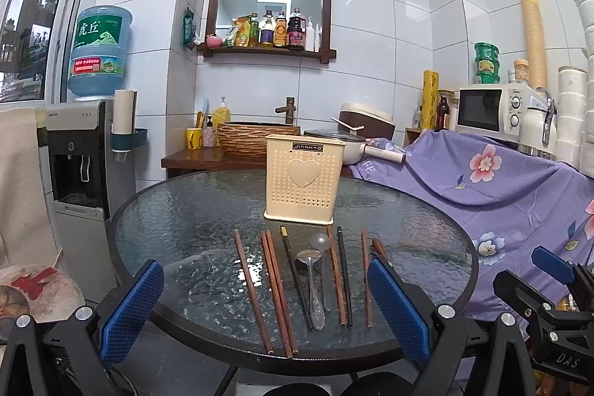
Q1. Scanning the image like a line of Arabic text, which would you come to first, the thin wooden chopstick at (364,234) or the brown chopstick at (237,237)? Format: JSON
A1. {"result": "the thin wooden chopstick"}

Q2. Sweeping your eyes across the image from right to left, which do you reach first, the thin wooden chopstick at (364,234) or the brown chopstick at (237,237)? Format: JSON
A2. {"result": "the thin wooden chopstick"}

